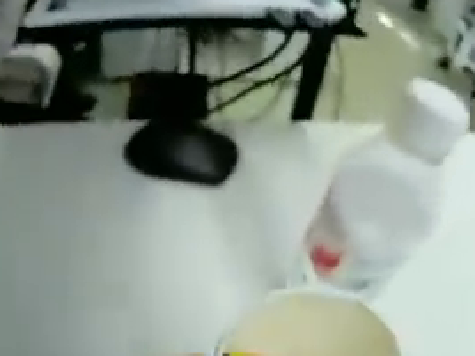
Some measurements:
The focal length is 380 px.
(1) Would 'it's to the right of the black mouse' be a correct hint for locating the bottle at (387, 197) in this photo?
A. no
B. yes
Solution: B
(2) From the viewpoint of someone looking back toward the camera, is the bottle at (387, 197) right of the black mouse?
A. yes
B. no
Solution: B
